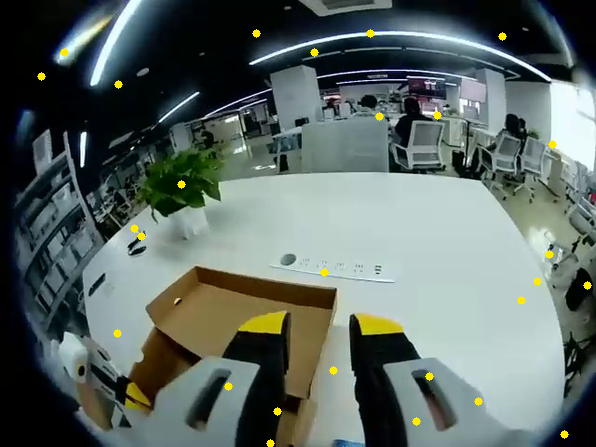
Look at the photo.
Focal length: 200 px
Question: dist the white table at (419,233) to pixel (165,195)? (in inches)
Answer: Roughly 30.1 inches.

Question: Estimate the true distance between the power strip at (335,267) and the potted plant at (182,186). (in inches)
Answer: Roughly 21.2 inches.

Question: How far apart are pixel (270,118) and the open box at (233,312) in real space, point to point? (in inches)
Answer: Roughly 215.5 inches.

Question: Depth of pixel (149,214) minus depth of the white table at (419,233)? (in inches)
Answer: Roughly 22.3 inches.

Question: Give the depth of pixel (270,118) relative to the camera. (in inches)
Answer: Roughly 183.7 inches.

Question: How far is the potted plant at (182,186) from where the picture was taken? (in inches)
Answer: Roughly 20.7 inches.

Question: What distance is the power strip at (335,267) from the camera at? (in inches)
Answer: Roughly 16.6 inches.

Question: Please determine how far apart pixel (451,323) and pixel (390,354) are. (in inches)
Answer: Roughly 11.9 inches.

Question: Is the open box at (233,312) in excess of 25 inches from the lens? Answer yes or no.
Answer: No.

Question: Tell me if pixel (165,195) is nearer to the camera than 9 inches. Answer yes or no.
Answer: No.

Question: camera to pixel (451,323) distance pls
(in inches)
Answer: Roughly 9.9 inches.

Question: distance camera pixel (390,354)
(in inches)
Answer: Roughly 2.6 inches.

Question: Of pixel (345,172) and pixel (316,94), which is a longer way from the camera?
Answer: Pixel (316,94).

